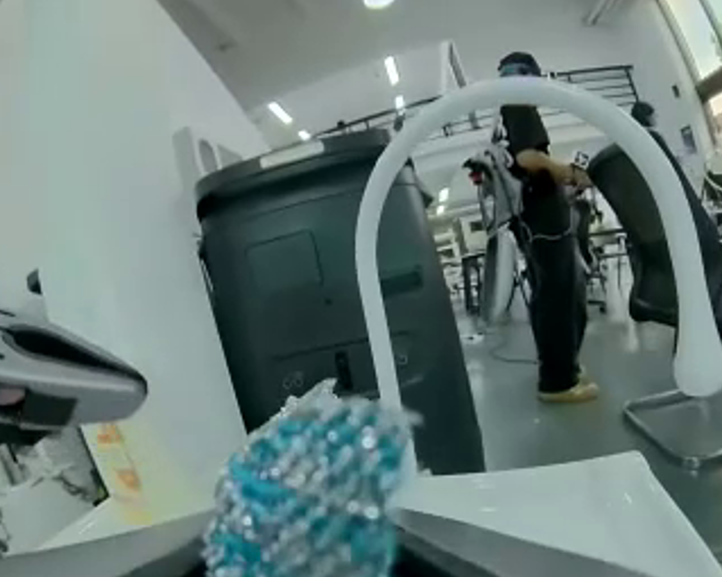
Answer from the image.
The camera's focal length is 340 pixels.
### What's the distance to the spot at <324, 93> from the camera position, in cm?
535.1 centimeters

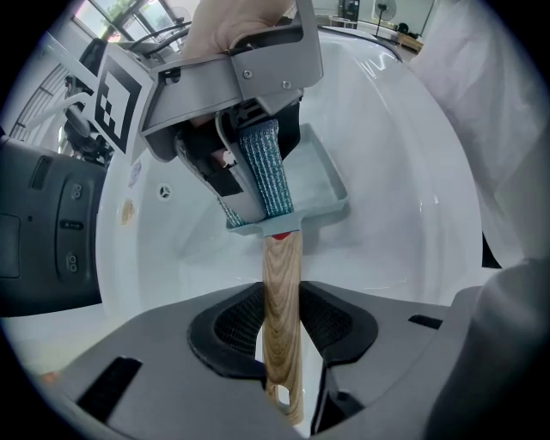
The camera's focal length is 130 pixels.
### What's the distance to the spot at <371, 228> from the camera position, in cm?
13.8 centimeters

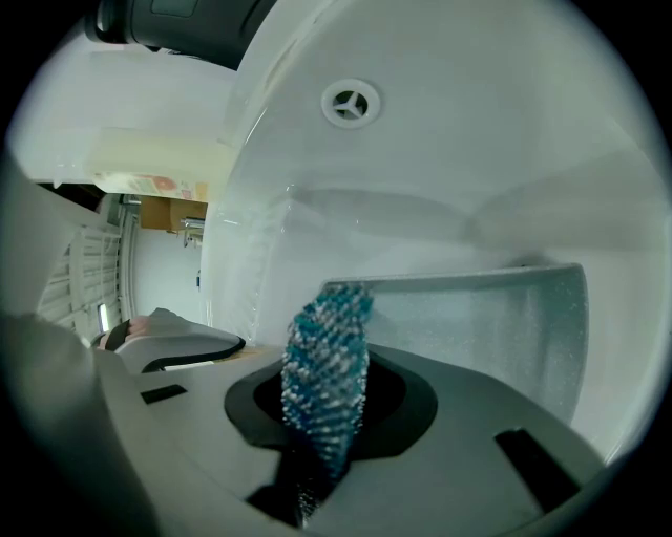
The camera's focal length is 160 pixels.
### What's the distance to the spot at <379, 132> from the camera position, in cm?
6.8 centimeters

